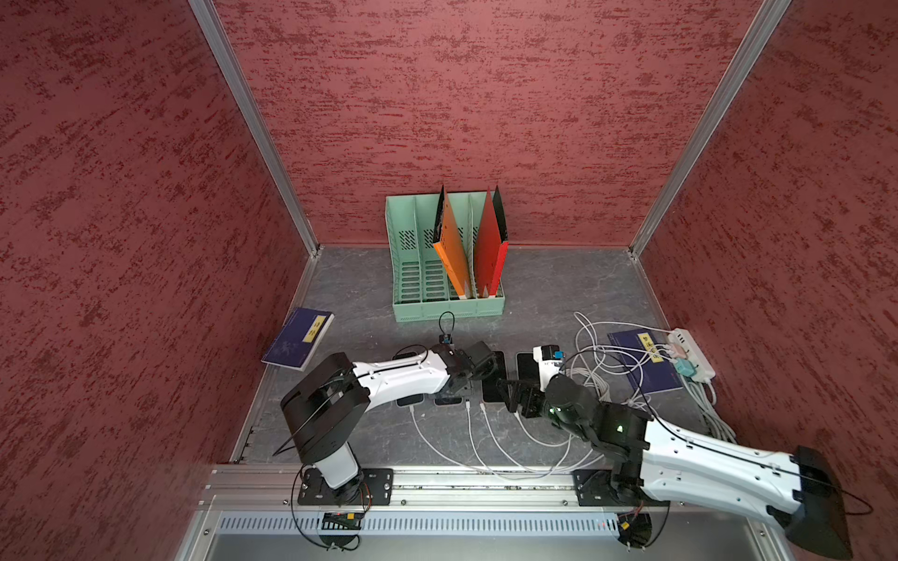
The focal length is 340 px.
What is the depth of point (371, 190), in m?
1.085
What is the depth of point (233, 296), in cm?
83.9
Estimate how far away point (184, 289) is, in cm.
68.9
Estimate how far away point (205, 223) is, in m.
0.745
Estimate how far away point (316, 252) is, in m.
1.251
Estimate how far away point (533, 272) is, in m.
1.164
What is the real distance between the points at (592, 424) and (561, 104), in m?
0.759
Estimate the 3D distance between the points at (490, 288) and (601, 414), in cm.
45.8
